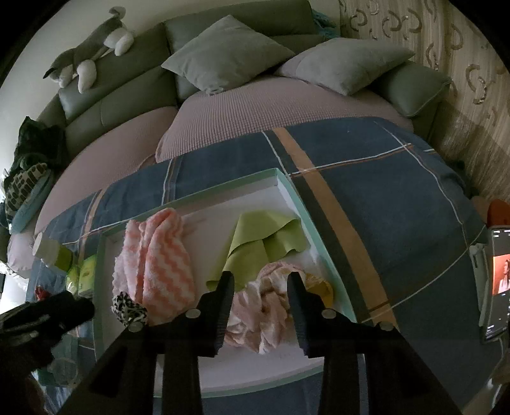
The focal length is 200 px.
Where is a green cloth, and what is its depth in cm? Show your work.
Location: (263, 237)
Endpoints: (215, 267), (296, 217)
Size in the image = √((296 − 215)² + (267 − 217)²) = 95 px
Actual size ≈ 10.3 cm
Depth = focal length × actual size ÷ size in the image = 200 × 10.3 ÷ 95 = 21.7 cm
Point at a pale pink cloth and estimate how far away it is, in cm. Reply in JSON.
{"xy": [153, 268], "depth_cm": 17.1}
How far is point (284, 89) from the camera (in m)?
0.48
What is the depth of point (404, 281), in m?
0.16
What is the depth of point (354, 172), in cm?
25.6
